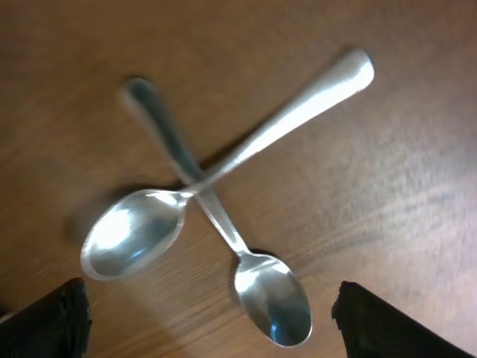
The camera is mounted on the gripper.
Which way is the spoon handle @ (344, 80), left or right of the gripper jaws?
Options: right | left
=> right
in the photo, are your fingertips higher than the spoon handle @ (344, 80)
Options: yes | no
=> no
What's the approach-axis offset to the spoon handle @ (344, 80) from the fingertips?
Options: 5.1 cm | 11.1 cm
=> 11.1 cm
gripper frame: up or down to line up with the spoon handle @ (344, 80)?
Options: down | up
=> up
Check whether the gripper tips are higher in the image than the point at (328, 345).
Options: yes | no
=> yes
